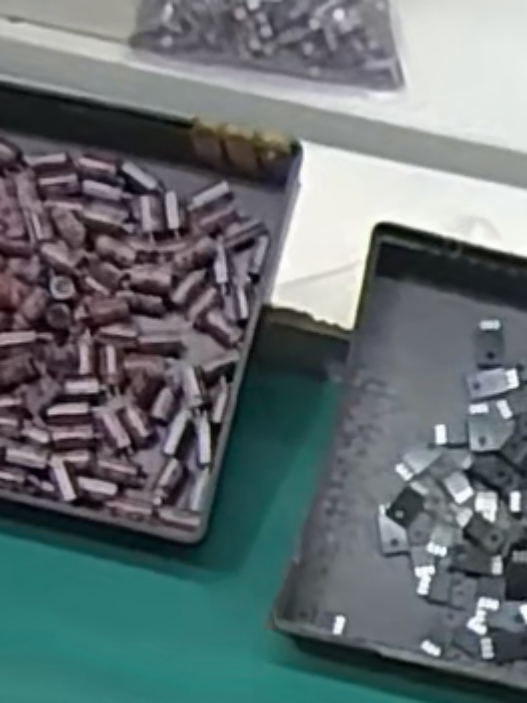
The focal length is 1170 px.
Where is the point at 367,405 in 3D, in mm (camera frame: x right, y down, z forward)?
(43, 23, 484)

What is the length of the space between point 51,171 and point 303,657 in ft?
0.77

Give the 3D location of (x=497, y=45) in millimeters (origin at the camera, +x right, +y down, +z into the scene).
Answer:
(174, -226, 901)

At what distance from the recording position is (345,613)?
447mm

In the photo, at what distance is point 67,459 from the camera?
47.5 centimetres

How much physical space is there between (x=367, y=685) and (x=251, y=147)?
0.22 metres

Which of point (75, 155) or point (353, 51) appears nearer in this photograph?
point (75, 155)

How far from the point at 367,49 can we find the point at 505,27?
13.7 cm

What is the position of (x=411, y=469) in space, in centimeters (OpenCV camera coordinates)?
(5.9, 4.7, 46.6)

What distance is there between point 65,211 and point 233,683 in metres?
0.21

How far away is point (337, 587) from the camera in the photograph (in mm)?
453

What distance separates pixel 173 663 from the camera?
0.46 metres

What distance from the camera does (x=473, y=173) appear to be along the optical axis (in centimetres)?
79.5

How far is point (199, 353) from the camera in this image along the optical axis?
1.604ft

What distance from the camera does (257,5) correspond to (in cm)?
81.5

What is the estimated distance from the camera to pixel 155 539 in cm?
46.9

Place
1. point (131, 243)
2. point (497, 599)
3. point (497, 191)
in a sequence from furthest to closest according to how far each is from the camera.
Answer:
point (497, 191) > point (131, 243) > point (497, 599)

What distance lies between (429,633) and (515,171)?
17.02 inches

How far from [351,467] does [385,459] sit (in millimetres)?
14

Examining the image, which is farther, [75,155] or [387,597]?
[75,155]

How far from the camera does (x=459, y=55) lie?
90.7 cm

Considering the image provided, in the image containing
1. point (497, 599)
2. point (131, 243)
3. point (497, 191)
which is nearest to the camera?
point (497, 599)
